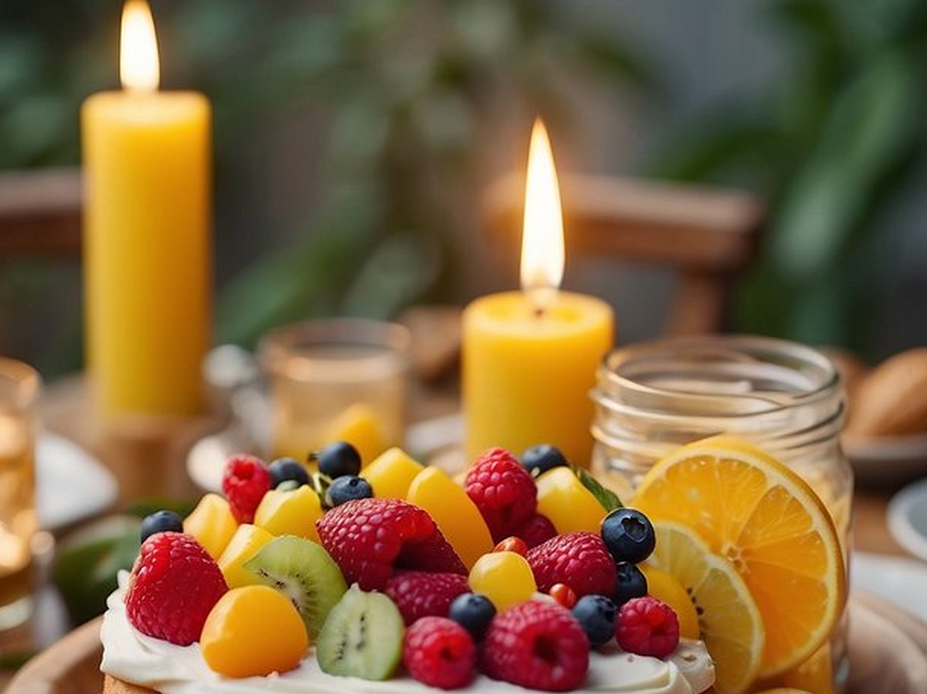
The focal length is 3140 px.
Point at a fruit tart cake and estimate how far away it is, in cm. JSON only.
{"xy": [404, 653], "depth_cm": 89.1}
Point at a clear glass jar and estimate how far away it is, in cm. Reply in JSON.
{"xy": [740, 407], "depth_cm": 99.8}
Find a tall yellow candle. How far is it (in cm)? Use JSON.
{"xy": [145, 237], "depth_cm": 127.7}
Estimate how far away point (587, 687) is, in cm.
88.8
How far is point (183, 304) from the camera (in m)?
1.293
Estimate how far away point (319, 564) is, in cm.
91.4
